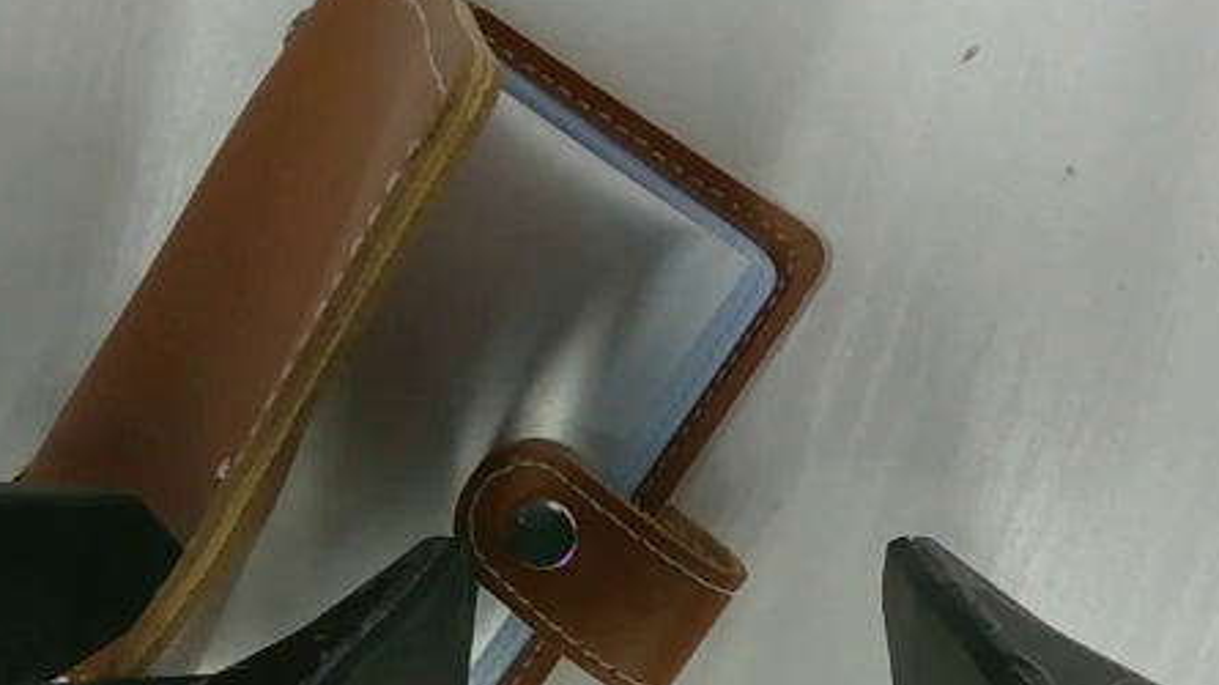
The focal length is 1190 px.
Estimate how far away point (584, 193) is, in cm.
15.9
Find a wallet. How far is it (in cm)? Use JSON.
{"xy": [436, 182], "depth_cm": 13.1}
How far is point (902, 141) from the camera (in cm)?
15.7
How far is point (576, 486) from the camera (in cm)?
15.0
